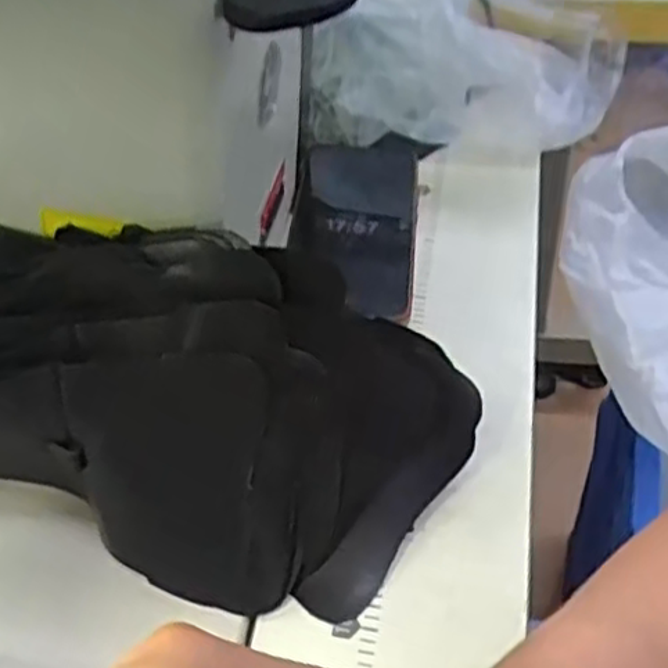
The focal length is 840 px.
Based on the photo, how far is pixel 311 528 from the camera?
0.366 m

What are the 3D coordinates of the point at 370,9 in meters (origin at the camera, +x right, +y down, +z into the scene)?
(0.025, -0.221, 0.571)

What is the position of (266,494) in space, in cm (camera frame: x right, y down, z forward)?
(-2.9, 6.8, 36.0)

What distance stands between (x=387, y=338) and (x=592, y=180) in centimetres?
30.8

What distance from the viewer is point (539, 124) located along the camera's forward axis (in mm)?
554

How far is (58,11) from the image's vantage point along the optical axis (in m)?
0.410

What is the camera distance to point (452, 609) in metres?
0.363

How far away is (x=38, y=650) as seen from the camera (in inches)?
13.55

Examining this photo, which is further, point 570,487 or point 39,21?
point 570,487

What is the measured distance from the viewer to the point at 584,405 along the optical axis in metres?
1.334

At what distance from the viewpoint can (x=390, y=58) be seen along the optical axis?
21.52 inches

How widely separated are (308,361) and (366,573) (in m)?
0.097

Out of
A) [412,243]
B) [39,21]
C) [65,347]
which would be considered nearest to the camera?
[65,347]

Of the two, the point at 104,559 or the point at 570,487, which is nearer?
the point at 104,559

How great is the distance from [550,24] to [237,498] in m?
0.494

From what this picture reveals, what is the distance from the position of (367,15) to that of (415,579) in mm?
377

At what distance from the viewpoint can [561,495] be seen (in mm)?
1174

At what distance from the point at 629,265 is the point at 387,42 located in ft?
0.784

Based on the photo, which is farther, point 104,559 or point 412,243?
point 412,243

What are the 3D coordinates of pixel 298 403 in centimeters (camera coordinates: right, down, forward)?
(-1.5, 2.9, 35.6)

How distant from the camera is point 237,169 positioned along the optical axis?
1.391ft

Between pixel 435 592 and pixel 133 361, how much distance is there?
0.163 metres

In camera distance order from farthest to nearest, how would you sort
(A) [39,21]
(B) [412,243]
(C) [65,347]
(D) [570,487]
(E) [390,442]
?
(D) [570,487] → (B) [412,243] → (A) [39,21] → (E) [390,442] → (C) [65,347]
